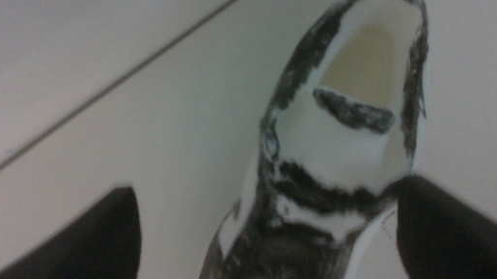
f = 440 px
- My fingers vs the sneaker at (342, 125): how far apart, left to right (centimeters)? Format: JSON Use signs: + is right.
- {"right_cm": 2.2}
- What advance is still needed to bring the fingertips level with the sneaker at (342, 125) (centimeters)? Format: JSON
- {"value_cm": 2.2}
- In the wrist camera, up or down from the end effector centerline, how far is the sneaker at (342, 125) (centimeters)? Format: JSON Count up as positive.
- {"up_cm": 1.6}
